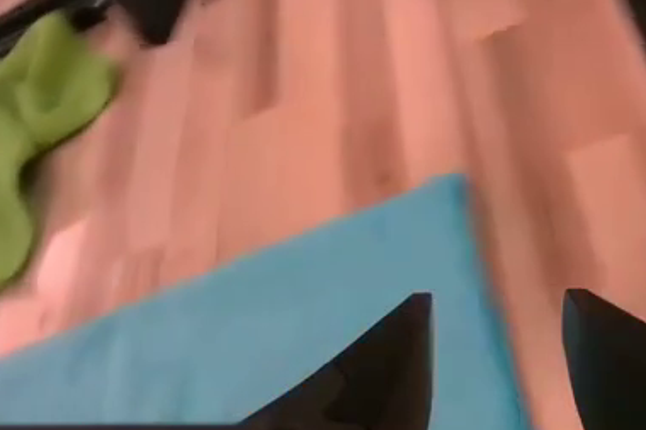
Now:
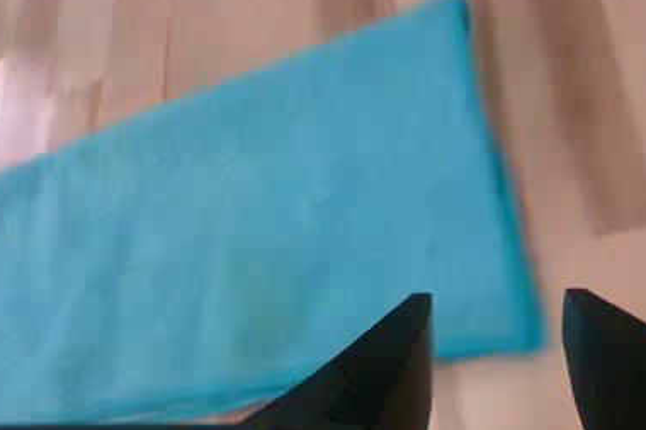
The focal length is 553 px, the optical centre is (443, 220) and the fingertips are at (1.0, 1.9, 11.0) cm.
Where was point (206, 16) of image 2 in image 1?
[252, 189]
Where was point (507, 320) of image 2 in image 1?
out of view
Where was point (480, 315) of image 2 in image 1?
out of view
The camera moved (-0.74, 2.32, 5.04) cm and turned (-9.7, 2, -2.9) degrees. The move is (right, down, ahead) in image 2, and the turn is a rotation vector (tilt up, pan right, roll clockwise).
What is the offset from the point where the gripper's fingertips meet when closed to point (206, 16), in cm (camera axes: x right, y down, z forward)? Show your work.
Same point in image 1: (252, 189)
Lens distortion: small
With the camera's turn undone = (252, 189) rotated by (9.7, -2, 2.9) degrees = (229, 82)
Disparity in y = 82 - 16 = 66 px
Pixels from centre = 82 - 220 = -138 px
Depth = (focal length * move down - pixels from centre * move ahead) / disparity = (553 * 2.32 - (-138) * 5.04) / 66 = (1282.96 - (-695.52)) / 66 = 1978.48 / 66 = 30.0 cm
Right of the camera ~ -13.0 cm
Down from the camera ~ -11.2 cm
Offset = (right, down, depth) - fingertips = (-13.0, -11.2, 30.0) - (1.0, 1.9, 11.0) = (-14.0, -13.1, 19.0) cm
Is that point where the fingertips would close? no
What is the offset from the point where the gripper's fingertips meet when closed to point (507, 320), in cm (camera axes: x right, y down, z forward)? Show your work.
Same point in image 1: out of view, so can't triangulate
Depth by eye ~ 18.9 cm
Right of the camera = (x - centre x) * depth / focal length = (507 - 443) * 18.9 / 553 = 2.2 cm
Down from the camera = (y - centre y) * depth / focal length = (320 - 220) * 18.9 / 553 = 3.4 cm
Offset = (right, down, depth) - fingertips = (2.2, 3.4, 18.9) - (1.0, 1.9, 11.0) = (1.2, 1.5, 7.9) cm
Is that point where the fingertips would close? no
